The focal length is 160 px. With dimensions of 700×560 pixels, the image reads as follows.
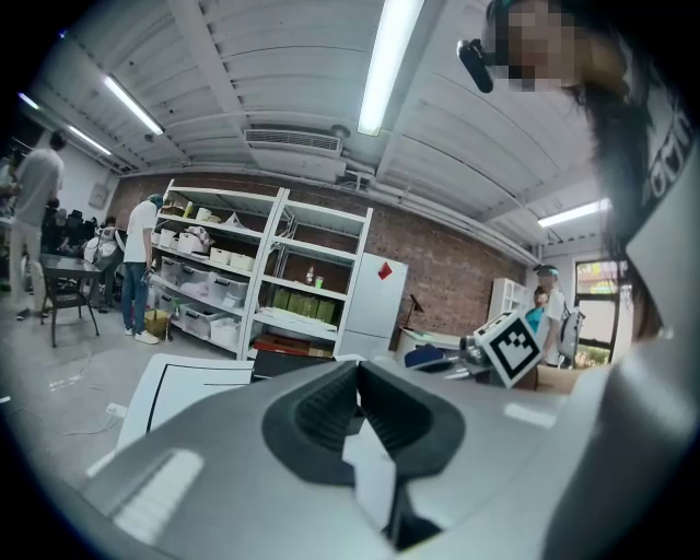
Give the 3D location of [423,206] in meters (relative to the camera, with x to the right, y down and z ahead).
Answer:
(1.032, -1.065, 2.169)

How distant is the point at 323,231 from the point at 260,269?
1.05 meters

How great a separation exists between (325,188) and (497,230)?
10.613ft

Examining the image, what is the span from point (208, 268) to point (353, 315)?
180.5 centimetres

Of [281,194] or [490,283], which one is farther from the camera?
[490,283]

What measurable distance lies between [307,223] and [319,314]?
4.184 feet

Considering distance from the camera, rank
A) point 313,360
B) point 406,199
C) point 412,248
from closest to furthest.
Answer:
1. point 313,360
2. point 406,199
3. point 412,248

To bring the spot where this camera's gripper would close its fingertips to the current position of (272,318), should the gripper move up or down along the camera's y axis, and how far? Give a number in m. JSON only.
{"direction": "down", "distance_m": 0.348}

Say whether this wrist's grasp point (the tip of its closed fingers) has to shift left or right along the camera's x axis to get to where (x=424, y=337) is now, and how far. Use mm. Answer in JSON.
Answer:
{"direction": "right", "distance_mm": 891}

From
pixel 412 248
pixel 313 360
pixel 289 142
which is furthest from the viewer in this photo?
pixel 412 248

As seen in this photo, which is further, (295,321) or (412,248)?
(412,248)

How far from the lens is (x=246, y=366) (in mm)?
430

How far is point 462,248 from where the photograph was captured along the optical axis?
2520mm

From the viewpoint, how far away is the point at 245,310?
58.89 inches

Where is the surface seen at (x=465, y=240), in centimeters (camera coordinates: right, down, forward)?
(198.4, -69.6, 253.7)

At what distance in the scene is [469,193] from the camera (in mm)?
2003

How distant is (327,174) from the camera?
6.718ft

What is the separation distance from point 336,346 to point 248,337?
919 millimetres

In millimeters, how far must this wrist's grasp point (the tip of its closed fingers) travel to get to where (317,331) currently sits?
1608

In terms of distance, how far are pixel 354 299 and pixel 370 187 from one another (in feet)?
5.05

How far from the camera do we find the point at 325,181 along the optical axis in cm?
221.8

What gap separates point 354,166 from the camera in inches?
75.49

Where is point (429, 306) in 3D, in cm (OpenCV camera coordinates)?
(119.1, 42.5, 241.1)

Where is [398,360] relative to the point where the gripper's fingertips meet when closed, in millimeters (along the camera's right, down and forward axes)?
(613, 1039, 1943)

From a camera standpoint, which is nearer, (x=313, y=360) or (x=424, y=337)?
(x=313, y=360)

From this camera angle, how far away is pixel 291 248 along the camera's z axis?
1985 millimetres

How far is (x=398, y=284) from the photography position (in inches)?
68.31
